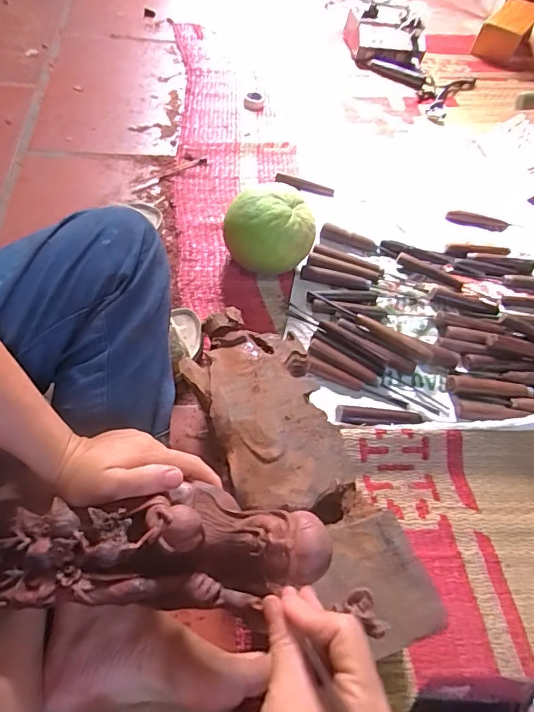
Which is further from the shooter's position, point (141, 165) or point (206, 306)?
point (141, 165)

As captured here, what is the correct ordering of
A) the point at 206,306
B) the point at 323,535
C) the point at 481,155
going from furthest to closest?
the point at 481,155, the point at 206,306, the point at 323,535

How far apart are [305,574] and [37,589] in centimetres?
18.8

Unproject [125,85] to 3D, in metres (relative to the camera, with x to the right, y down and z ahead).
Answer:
(-0.319, -0.609, 0.947)

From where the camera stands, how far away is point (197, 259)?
71.0 centimetres

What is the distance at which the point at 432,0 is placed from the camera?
56.81 inches

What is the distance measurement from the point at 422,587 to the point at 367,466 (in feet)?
0.528

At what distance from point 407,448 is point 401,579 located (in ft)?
0.597

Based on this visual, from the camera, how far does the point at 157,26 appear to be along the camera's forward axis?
110.1 centimetres

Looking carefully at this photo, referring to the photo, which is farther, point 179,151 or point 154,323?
point 179,151

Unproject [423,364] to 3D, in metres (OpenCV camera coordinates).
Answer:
(0.211, 0.008, 0.665)

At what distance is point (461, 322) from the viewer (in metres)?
0.703

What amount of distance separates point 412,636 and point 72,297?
0.405m

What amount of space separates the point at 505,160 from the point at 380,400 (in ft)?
2.044

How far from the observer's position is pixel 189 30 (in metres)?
1.097

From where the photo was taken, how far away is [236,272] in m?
0.717

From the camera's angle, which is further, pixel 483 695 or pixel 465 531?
pixel 465 531

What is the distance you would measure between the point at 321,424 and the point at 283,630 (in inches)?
9.01

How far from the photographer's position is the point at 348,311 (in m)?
0.687

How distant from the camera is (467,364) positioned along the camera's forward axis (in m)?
0.675

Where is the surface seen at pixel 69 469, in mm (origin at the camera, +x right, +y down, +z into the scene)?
(-156, 88, 357)

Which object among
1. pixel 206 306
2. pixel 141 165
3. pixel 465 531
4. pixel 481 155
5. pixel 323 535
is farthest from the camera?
pixel 481 155

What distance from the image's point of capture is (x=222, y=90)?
98.1 cm
